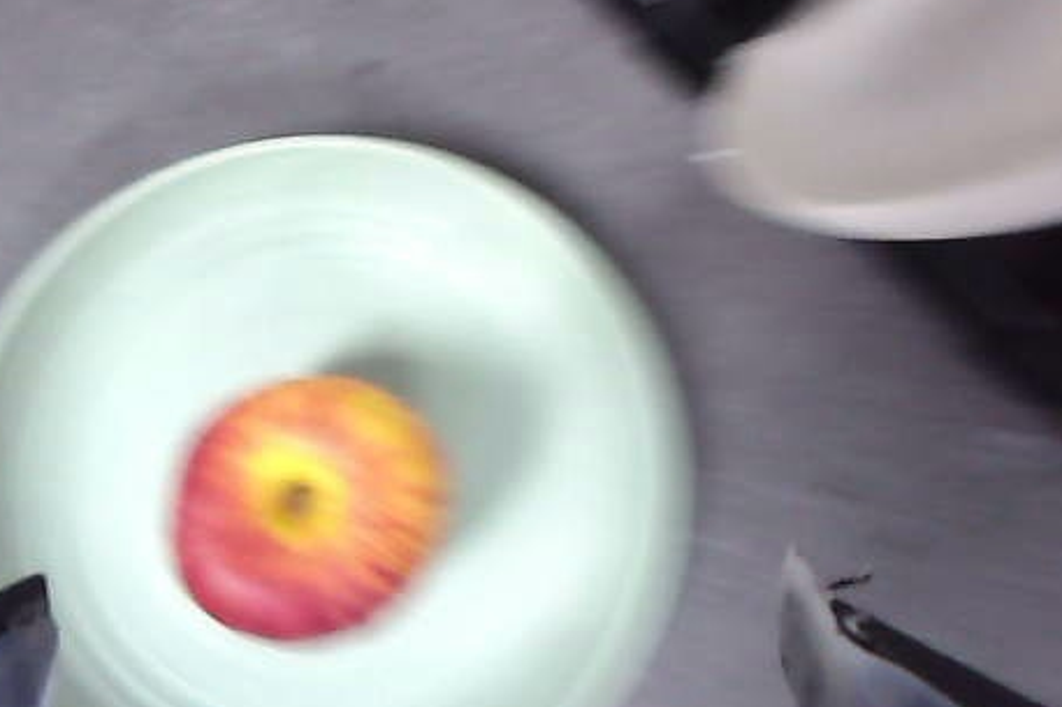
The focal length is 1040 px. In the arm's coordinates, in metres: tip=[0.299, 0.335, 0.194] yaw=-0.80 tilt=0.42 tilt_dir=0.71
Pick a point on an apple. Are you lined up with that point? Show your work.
Apple: at (309, 513)
Where the gripper would land: (410, 534)
Offset right in the image ≈ -0.023 m
Offset up in the image ≈ 0.005 m
Image right, in the arm's axes = (cos(yaw), sin(yaw)) = (cos(-0.80), sin(-0.80)) = (0.697, -0.717)
Image up, in the arm's axes = (-sin(yaw), cos(yaw)) = (0.717, 0.697)
Move = offset right * image right + offset up * image up = -0.023 * (0.697, -0.717) + 0.005 * (0.717, 0.697) = (-0.012, 0.020) m
Target = tip + move = (0.299, 0.335) + (-0.012, 0.020) = (0.287, 0.355) m
Distance to move = sqrt((-0.012)^2 + 0.020^2) = 0.023 m
Lined up (within 0.02 m)? 0.023 >= 0.02, so no
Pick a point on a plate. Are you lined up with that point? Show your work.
Plate: at (263, 263)
Where the gripper would land: (410, 534)
Offset right in the image ≈ -0.043 m
Offset up in the image ≈ 0.074 m
Image right, in the arm's axes = (cos(yaw), sin(yaw)) = (cos(-0.80), sin(-0.80)) = (0.697, -0.717)
Image up, in the arm's axes = (-sin(yaw), cos(yaw)) = (0.717, 0.697)
Move = offset right * image right + offset up * image up = -0.043 * (0.697, -0.717) + 0.074 * (0.717, 0.697) = (0.023, 0.082) m
Target = tip + move = (0.299, 0.335) + (0.023, 0.082) = (0.322, 0.417) m
Distance to move = sqrt(0.023^2 + 0.082^2) = 0.085 m
Lined up (within 0.02 m)? 0.085 >= 0.02, so no
